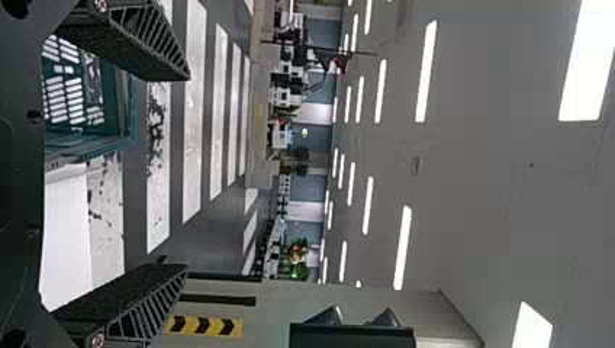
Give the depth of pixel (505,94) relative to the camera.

243.7 centimeters.

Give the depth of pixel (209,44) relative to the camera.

358.6 centimeters.

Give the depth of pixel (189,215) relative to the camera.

337.4 centimeters.

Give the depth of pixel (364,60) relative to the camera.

838.0 centimeters.

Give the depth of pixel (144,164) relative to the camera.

233.0 centimeters.

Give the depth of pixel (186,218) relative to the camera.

328.3 centimeters.

